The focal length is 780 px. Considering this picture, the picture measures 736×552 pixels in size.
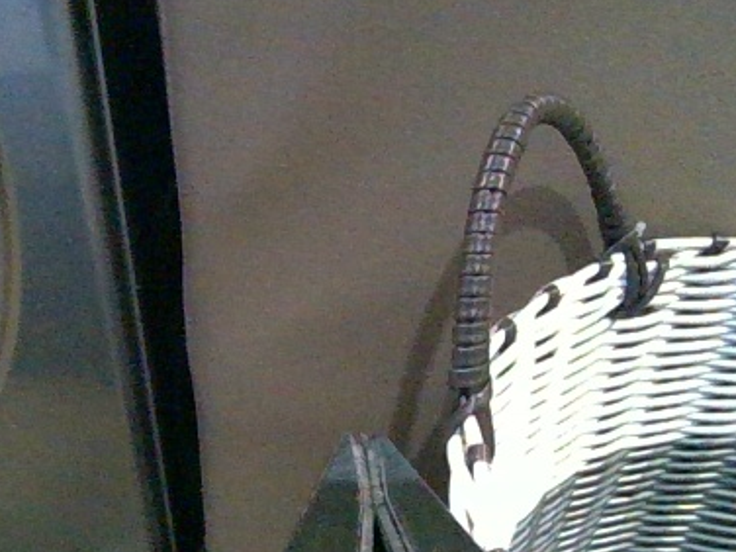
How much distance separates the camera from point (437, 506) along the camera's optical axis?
83 millimetres

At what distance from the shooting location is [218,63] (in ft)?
1.10

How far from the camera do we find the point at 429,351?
0.41 m

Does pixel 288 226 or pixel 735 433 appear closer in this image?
pixel 288 226

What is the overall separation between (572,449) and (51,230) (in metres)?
0.27

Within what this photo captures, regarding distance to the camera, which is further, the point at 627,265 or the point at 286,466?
the point at 286,466

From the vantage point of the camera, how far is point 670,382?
1.329ft

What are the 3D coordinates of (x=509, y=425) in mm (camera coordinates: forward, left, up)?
(311, -54, -58)

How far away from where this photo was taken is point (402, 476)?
0.09 meters

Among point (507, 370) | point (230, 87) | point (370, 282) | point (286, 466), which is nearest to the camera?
point (507, 370)

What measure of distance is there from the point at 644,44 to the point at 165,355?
0.28m

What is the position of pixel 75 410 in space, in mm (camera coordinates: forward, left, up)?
(400, 156, -72)

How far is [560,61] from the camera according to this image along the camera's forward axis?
33.9cm

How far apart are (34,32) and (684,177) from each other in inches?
11.40

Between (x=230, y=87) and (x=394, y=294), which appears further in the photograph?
(x=394, y=294)

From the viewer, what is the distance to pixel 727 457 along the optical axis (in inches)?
17.36

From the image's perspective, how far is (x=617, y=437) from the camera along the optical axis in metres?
0.41

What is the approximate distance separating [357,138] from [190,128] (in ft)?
0.25

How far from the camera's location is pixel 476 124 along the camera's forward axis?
0.35 m

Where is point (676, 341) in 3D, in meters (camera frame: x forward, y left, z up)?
(0.391, -0.146, -0.032)

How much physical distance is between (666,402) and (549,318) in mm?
133

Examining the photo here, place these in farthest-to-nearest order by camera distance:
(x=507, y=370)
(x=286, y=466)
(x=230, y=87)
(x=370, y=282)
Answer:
(x=286, y=466) > (x=370, y=282) > (x=230, y=87) > (x=507, y=370)

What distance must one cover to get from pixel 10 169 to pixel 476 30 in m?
0.21
